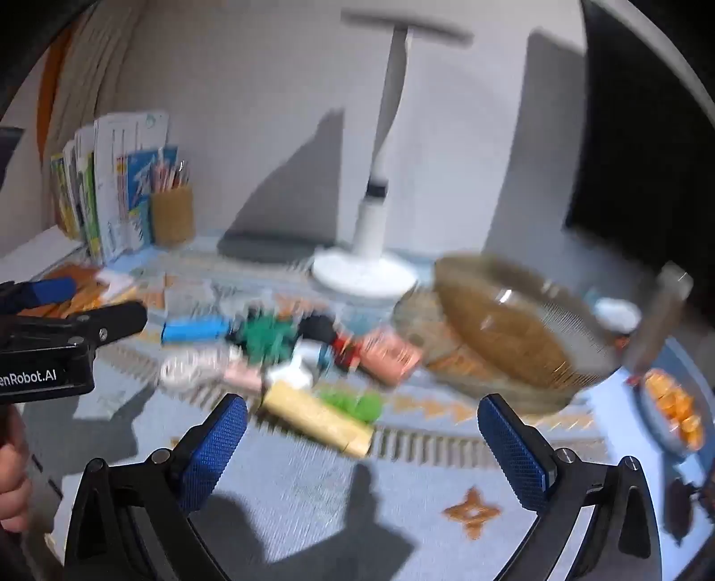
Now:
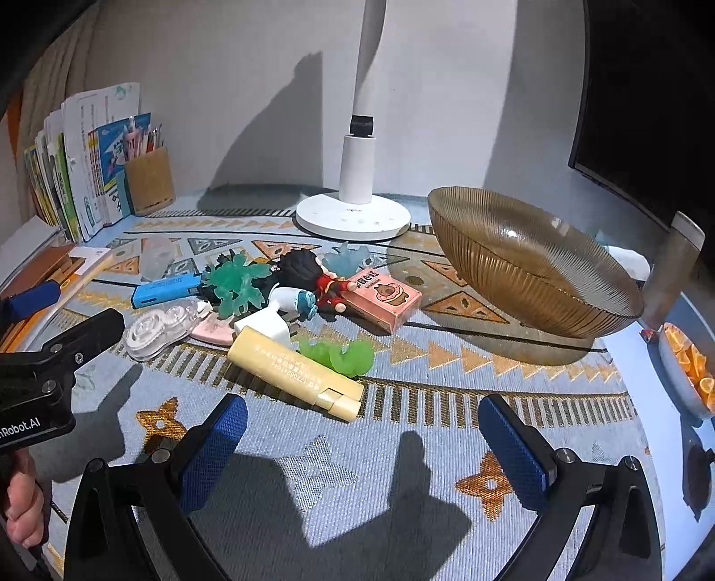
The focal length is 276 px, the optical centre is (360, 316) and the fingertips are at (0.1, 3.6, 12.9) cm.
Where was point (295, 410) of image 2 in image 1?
[314, 447]
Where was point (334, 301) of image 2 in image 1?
[350, 358]
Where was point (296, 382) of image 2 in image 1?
[316, 424]
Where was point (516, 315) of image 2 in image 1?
[506, 370]
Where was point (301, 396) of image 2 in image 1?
[320, 436]
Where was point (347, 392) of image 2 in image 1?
[359, 434]
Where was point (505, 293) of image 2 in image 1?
[497, 350]
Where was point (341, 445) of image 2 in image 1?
[352, 478]
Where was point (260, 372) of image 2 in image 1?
[286, 414]
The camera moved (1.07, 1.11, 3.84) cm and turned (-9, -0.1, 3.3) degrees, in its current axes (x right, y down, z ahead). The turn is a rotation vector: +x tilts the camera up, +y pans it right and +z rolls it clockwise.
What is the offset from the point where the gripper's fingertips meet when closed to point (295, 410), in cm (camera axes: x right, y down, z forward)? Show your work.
Match in image 1: (314, 447)
Lens distortion: small
Corrected for the turn = (314, 447) rotated by (9, 0.1, -3.3) degrees = (323, 399)
Parallax in x = 323 - 295 = 28 px
Pixels from centre = 323 - 360 = -37 px
Depth = (focal length * move right - pixels from centre * move ahead) / parallax = (276 * 1.07 - (-37) * 3.84) / 28 = (295.32 - (-142.08)) / 28 = 437.4 / 28 = 15.6 cm
Right of the camera ~ -3.9 cm
Down from the camera ~ 5.7 cm
Offset = (right, down, depth) - fingertips = (-3.9, 5.7, 15.6) - (0.1, 3.6, 12.9) = (-4.0, 2.1, 2.7) cm
Between the fingers? no
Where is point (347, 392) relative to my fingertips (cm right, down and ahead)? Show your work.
Match in image 1: (359, 434)
Lens distortion: small
Corrected for the turn = (359, 434) rotated by (9, 0.1, -3.3) degrees = (365, 385)
Parallax in x = 365 - 347 = 18 px
Pixels from centre = 365 - 360 = 5 px
Depth = (focal length * move right - pixels from centre * move ahead) / parallax = (276 * 1.07 - 5 * 3.84) / 18 = (295.32 - 19.2) / 18 = 276.12 / 18 = 15.3 cm
Right of the camera = (x - centre x) * depth / focal length = (347 - 360) * 15.3 / 276 = -0.7 cm
Down from the camera = (y - centre y) * depth / focal length = (392 - 316) * 15.3 / 276 = 4.2 cm
Offset = (right, down, depth) - fingertips = (-0.7, 4.2, 15.3) - (0.1, 3.6, 12.9) = (-0.8, 0.6, 2.4) cm
Between the fingers? no
